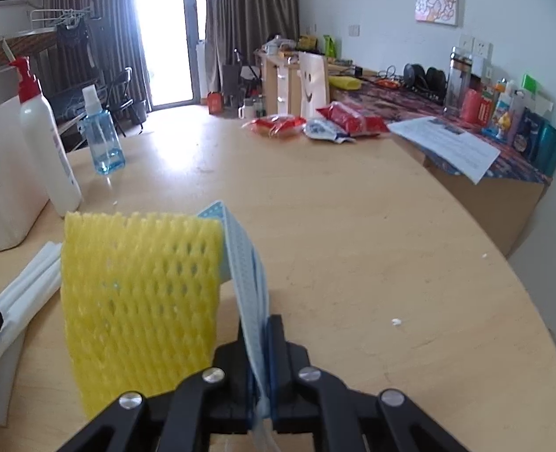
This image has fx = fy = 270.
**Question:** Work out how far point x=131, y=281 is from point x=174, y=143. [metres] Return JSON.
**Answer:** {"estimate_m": 0.347}

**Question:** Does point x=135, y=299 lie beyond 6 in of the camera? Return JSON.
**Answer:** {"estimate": false}

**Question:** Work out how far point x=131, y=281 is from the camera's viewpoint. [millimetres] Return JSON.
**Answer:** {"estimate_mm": 91}

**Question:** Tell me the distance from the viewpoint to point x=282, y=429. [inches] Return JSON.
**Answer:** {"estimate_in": 2.3}

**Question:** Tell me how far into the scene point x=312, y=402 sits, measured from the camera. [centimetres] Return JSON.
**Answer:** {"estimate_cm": 6.5}

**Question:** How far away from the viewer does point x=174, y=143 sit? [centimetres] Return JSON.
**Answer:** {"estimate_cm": 38.7}

